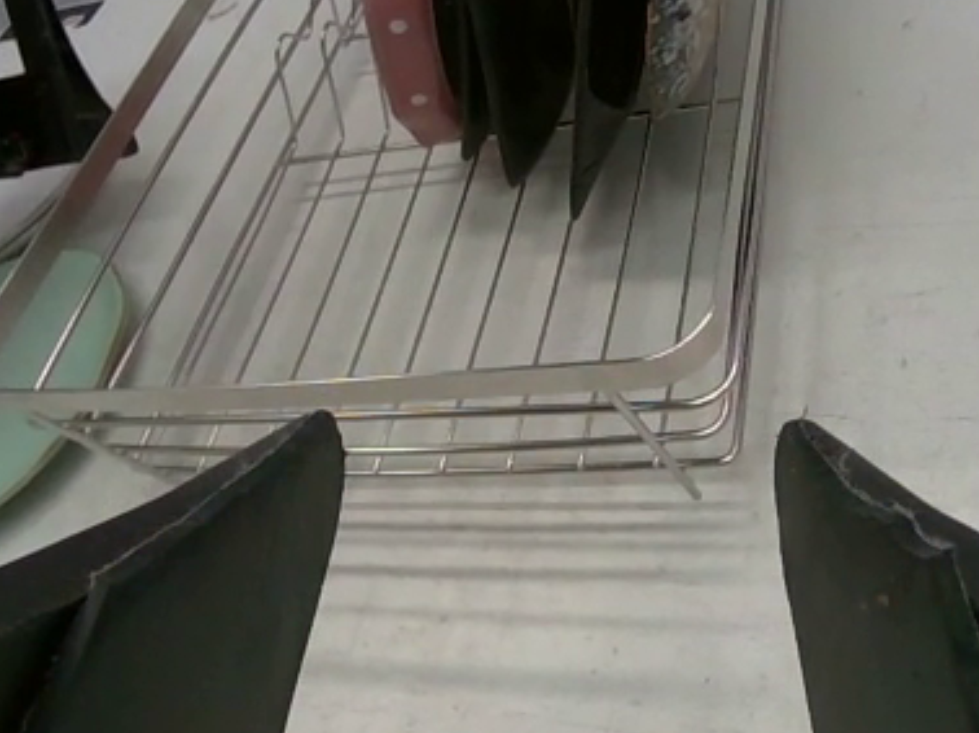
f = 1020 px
### How far should you strafe to line up with the rack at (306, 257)?
A. 153 mm left
B. 153 mm right
A.

### Along the direction of approach, how far does the rack lie ahead of the tips?
A. 292 mm
B. 152 mm
C. 79 mm
D. 562 mm
A.

